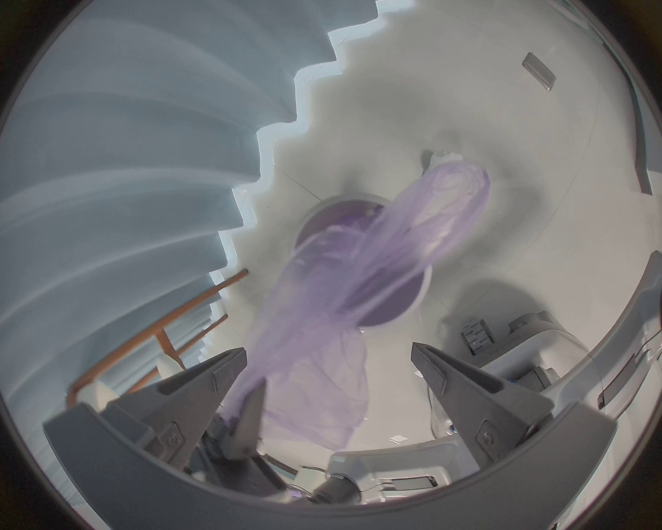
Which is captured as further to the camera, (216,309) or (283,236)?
(216,309)

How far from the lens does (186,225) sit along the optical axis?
0.376 m

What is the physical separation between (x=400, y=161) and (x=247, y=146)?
0.411m

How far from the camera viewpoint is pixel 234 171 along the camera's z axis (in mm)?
385

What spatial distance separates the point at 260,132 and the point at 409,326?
31.17 inches

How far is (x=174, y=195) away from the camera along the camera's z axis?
347 mm

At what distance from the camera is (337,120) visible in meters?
0.401

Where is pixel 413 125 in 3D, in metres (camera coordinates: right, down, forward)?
(0.208, -0.351, 0.347)

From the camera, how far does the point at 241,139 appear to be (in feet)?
1.272

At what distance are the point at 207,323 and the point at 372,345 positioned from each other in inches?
32.77

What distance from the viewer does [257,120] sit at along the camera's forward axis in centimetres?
37.9

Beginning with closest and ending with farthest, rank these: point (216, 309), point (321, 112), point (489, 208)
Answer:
point (489, 208) < point (321, 112) < point (216, 309)

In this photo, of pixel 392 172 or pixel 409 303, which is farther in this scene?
pixel 392 172

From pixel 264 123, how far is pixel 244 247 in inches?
16.75

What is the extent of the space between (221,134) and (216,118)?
43 millimetres

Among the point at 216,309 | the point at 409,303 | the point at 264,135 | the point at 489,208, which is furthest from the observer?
the point at 216,309

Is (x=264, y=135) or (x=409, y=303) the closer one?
(x=409, y=303)

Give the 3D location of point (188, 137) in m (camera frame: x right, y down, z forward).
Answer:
(-0.286, -0.260, 0.249)

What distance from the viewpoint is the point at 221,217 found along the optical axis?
0.483 meters

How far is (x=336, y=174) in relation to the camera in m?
0.453

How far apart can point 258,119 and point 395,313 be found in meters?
0.559

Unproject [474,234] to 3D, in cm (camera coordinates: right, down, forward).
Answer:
(37.9, -8.4, 38.3)

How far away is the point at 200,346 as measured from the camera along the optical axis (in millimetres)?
1012
